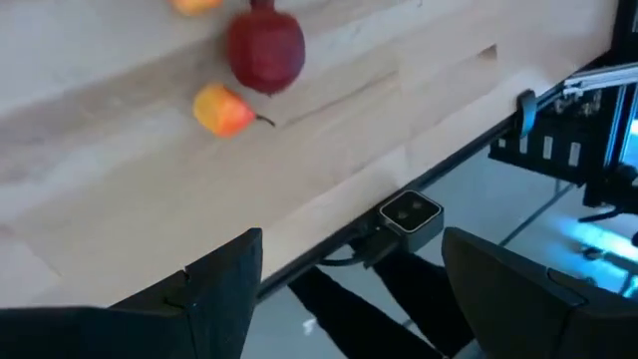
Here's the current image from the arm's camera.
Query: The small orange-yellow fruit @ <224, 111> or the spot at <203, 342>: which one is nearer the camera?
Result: That would be the spot at <203, 342>.
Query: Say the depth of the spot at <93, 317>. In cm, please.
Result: The camera is 3.8 centimetres from the spot at <93, 317>.
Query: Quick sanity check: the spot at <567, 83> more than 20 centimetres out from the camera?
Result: Yes
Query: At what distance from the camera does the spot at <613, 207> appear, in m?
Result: 0.559 metres.
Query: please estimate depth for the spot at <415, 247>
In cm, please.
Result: That's 28.8 centimetres.
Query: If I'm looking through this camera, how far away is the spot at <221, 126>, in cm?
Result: 18.8 centimetres.
